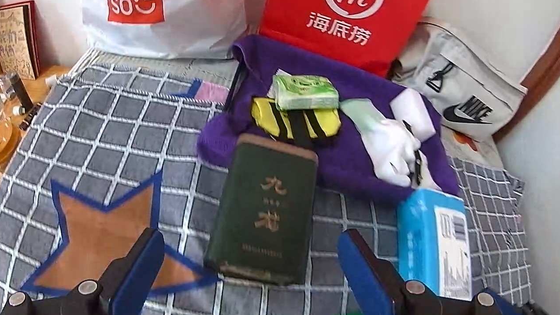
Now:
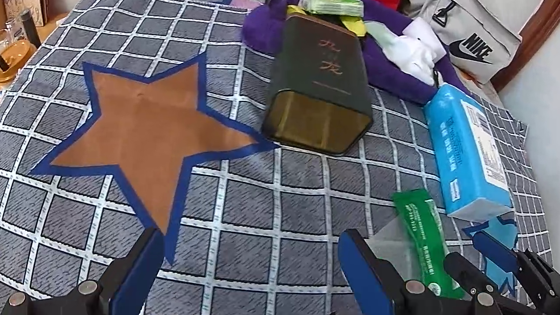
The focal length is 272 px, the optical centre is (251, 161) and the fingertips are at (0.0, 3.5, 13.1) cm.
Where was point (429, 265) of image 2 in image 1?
out of view
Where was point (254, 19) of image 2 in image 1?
[210, 132]
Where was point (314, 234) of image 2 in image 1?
out of view
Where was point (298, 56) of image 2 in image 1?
[234, 210]
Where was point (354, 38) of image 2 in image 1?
[310, 161]
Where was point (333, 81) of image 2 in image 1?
[267, 241]
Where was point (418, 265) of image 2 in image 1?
out of view
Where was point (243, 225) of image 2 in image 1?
out of view
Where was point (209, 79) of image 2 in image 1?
[161, 207]
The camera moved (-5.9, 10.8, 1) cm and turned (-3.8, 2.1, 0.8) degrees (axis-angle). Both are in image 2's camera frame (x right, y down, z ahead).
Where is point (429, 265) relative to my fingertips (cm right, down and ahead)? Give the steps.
In image 1: out of view, so can't triangulate
Depth by eye ≈ 19.6 cm
Right of the camera ≈ 16.4 cm
Down from the camera ≈ 9.6 cm
From the fingertips = (right, down, depth) − fingertips = (16.4, 9.6, 19.6) − (0.0, 3.5, 13.1) = (16.4, 6.1, 6.5) cm
Would closing now pinch that exact spot? no
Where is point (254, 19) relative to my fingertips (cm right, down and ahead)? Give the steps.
In image 1: (210, 132)
Lens distortion: too large to triangulate
Depth by eye ≈ 26.5 cm
Right of the camera ≈ 0.3 cm
Down from the camera ≈ -15.3 cm
From the fingertips = (right, down, depth) − fingertips = (0.3, -15.3, 26.5) − (0.0, 3.5, 13.1) = (0.3, -18.8, 13.4) cm
Would closing now pinch that exact spot? no
